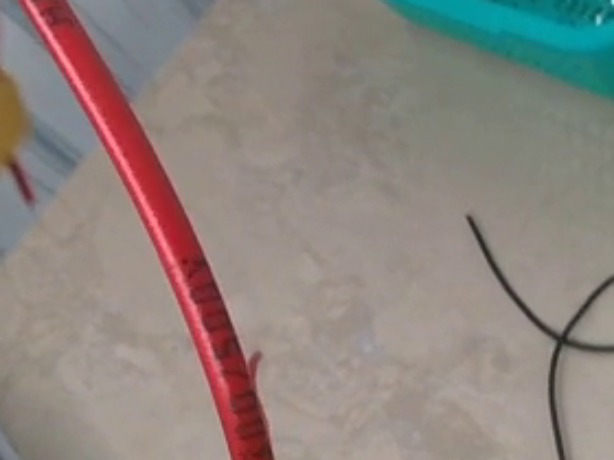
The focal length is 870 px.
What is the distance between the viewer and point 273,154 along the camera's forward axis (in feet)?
2.02

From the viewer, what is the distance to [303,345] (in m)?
0.53

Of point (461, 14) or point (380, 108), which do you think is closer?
point (461, 14)

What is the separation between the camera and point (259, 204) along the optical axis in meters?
0.60

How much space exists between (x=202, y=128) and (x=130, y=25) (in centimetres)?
16.5

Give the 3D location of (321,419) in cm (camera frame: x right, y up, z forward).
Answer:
(0.8, -11.0, 49.4)

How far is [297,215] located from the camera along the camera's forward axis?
57.7cm

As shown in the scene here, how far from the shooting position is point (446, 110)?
21.99 inches

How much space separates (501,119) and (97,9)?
15.10 inches

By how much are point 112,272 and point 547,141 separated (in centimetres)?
32.2

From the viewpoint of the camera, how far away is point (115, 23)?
2.498 ft

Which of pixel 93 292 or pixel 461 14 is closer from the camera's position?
pixel 461 14

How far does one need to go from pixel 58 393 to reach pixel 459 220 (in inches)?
12.14

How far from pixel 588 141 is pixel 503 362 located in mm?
139

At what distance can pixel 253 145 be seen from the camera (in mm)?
629

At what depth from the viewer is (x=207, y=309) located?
0.07 metres

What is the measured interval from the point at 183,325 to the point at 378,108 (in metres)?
0.20

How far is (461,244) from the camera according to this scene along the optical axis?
0.51m

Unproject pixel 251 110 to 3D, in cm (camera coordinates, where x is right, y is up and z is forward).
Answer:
(-4.2, 8.8, 64.9)

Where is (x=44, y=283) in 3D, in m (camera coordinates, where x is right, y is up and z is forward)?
(-0.205, -0.042, 0.670)

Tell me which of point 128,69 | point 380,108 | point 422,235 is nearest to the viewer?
point 422,235

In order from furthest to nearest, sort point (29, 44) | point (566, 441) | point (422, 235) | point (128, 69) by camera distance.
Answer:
point (128, 69)
point (29, 44)
point (422, 235)
point (566, 441)

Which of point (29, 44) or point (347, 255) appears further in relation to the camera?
point (29, 44)
